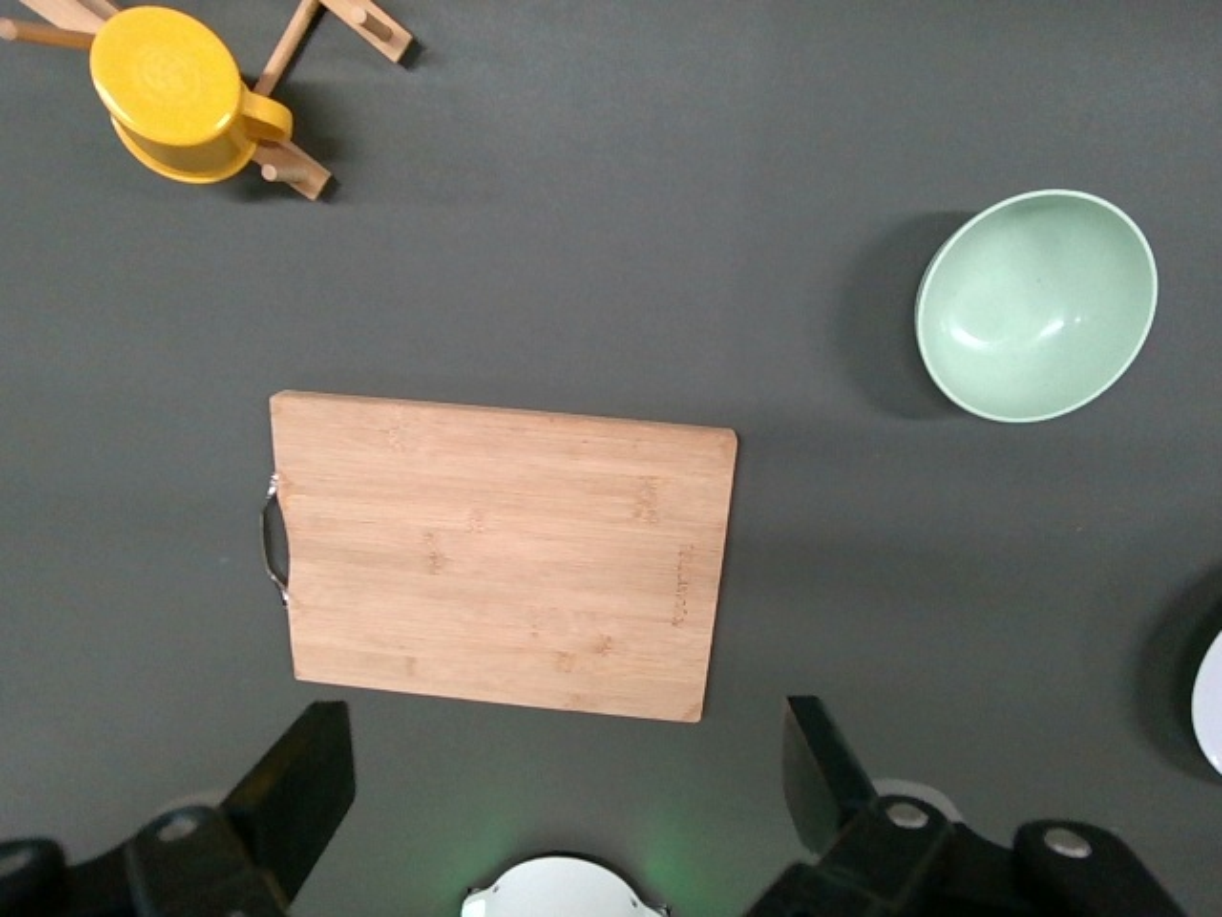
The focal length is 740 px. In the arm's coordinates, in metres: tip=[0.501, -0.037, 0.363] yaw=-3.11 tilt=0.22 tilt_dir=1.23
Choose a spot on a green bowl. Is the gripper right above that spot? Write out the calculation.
Green bowl: at (1037, 297)
Going straight down, the gripper lands at: (643, 400)
Offset right in the picture: about 0.250 m
Offset up in the picture: about 0.068 m
Picture right, in the arm's axes = (cos(yaw), sin(yaw)) = (cos(-3.11), sin(-3.11)) = (-1.000, -0.032)
Picture up, in the arm's axes = (-sin(yaw), cos(yaw)) = (0.032, -1.000)
Move = offset right * picture right + offset up * picture up = 0.250 * (-1.000, -0.032) + 0.068 * (0.032, -1.000) = (-0.248, -0.076) m
New position = tip + move = (0.501, -0.037) + (-0.248, -0.076) = (0.253, -0.113) m
Length of the move = sqrt((-0.248)^2 + (-0.076)^2) = 0.259 m
Lined up (within 0.02 m)? 0.259 >= 0.02, so no
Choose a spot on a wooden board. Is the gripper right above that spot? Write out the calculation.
Wooden board: at (485, 553)
Going straight down, the gripper lands at: (643, 400)
Offset right in the picture: about -0.118 m
Offset up in the picture: about -0.111 m
Picture right, in the arm's axes = (cos(yaw), sin(yaw)) = (cos(-3.11), sin(-3.11)) = (-1.000, -0.032)
Picture up, in the arm's axes = (-sin(yaw), cos(yaw)) = (0.032, -1.000)
Move = offset right * picture right + offset up * picture up = -0.118 * (-1.000, -0.032) + (-0.111) * (0.032, -1.000) = (0.114, 0.115) m
New position = tip + move = (0.501, -0.037) + (0.114, 0.115) = (0.615, 0.078) m
Length of the move = sqrt(0.114^2 + 0.115^2) = 0.162 m
Lined up (within 0.02 m)? 0.162 >= 0.02, so no
